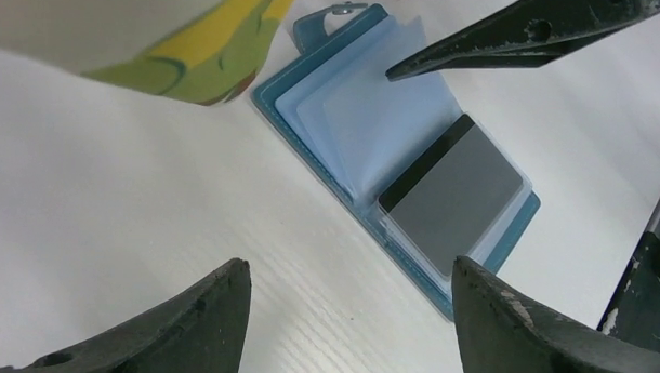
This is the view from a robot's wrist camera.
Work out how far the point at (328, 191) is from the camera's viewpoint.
23.4 cm
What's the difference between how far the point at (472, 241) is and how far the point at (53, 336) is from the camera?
7.3 cm
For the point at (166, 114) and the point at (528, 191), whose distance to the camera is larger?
the point at (528, 191)
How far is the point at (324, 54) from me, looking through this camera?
25.4 cm
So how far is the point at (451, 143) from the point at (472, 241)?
5.7 cm
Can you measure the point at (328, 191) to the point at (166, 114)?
8.2 cm
